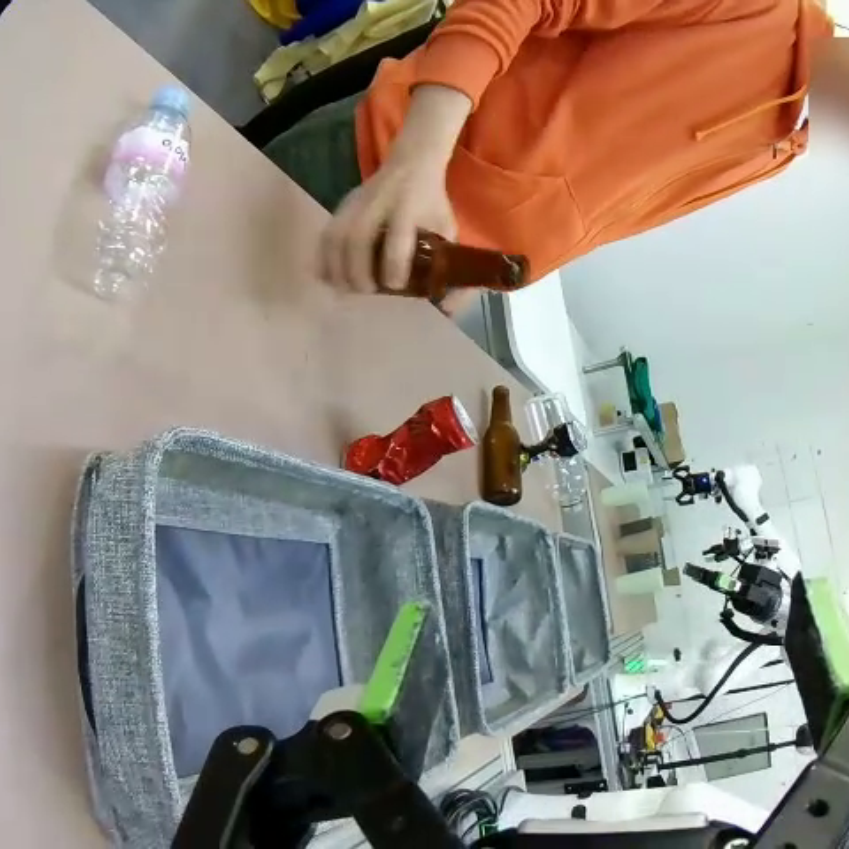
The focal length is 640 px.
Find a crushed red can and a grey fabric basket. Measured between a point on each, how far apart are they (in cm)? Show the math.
Crushed red can: pixel (437, 432), depth ≈ 55.3 cm
Grey fabric basket: pixel (193, 487), depth ≈ 38.0 cm
Gap in the image plane ≈ 14.7 cm
Depth gap = 55.3 - 38.0 = 17.3 cm
Distance = √(gap in the image plane² + depth gap²) = √(14.7² + 17.3²) = 22.7 cm
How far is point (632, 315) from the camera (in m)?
3.34
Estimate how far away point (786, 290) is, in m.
3.05
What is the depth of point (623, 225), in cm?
79.3
